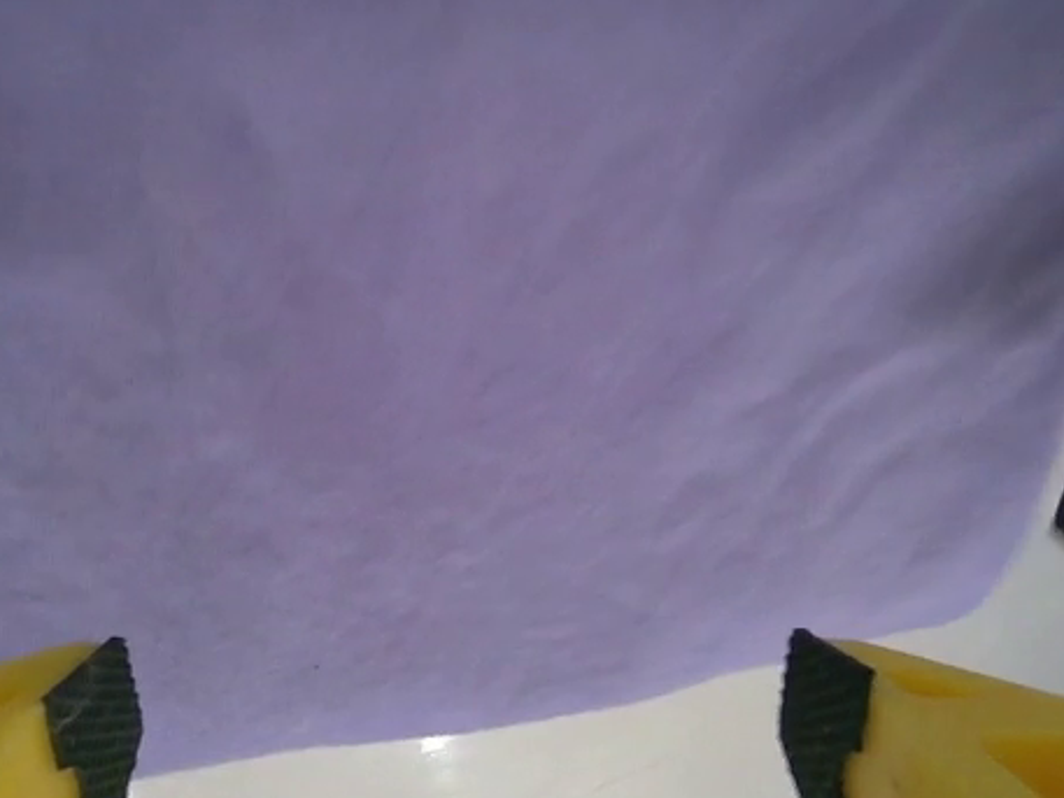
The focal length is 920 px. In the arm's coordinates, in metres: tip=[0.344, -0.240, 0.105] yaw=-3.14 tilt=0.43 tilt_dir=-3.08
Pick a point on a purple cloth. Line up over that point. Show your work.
Purple cloth: pixel (441, 233)
Going straight down, the gripper lands at: (257, 372)
Offset right in the picture ~ 0.036 m
Offset up in the picture ~ 0.021 m
Picture right, in the arm's axes = (cos(yaw), sin(yaw)) = (cos(-3.14), sin(-3.14)) = (-1.000, -0.002)
Picture up, in the arm's axes = (-sin(yaw), cos(yaw)) = (0.002, -1.000)
Move = offset right * picture right + offset up * picture up = 0.036 * (-1.000, -0.002) + 0.021 * (0.002, -1.000) = (-0.036, -0.021) m
New position = tip + move = (0.344, -0.240) + (-0.036, -0.021) = (0.308, -0.261) m
Length of the move = sqrt((-0.036)**2 + (-0.021)**2) = 0.042 m
Lined up already (within 0.02 m)? 0.042 >= 0.02, so no
